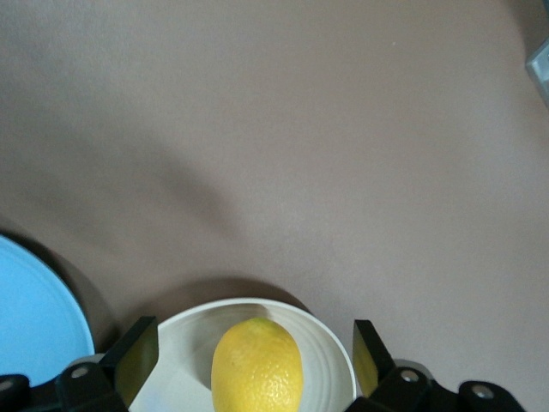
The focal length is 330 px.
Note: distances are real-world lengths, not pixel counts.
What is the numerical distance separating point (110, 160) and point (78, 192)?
0.029 m

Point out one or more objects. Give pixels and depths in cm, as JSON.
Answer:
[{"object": "lemon", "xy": [258, 366], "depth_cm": 20.3}, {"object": "beige plate", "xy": [330, 343], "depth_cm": 25.6}]

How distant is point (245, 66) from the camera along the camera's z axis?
0.229 m

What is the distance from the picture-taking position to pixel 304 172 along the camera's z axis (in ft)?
0.825

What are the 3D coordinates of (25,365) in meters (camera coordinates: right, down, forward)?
(-0.164, 0.101, 0.215)

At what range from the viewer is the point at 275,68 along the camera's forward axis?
23.4cm

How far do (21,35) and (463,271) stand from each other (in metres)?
0.377

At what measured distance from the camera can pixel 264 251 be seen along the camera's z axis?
0.254 meters

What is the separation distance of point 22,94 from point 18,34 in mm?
34

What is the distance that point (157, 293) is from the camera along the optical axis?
0.782 ft

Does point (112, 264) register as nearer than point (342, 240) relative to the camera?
Yes

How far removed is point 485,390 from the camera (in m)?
0.095

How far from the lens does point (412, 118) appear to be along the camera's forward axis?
0.267 m

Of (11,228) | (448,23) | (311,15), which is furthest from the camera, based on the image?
(448,23)

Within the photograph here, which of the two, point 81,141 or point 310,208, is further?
point 310,208

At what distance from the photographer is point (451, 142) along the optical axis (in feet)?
0.917

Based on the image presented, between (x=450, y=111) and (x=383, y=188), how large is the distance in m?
0.086

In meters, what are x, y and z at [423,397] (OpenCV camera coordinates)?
(0.043, 0.055, 0.096)
